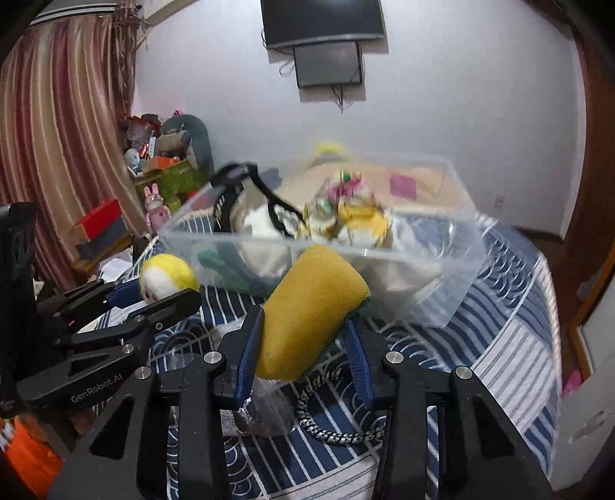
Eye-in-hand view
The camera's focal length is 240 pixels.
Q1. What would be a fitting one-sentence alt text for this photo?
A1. A black gripper holds a yellow-orange object above a patterned bed, in front of a clear bin of soft items.

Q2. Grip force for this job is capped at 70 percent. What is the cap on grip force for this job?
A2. 70 percent

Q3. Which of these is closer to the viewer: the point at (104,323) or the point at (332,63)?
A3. The point at (104,323)

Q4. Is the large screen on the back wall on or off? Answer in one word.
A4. Off

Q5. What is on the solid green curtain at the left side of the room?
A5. The curtain isn't solid green; it has vertical stripes in reddish and beige tones.

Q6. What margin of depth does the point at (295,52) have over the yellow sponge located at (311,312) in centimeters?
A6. 94.1 cm

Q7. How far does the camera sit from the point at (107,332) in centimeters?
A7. 9.3 cm

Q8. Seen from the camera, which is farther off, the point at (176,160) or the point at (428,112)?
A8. The point at (176,160)

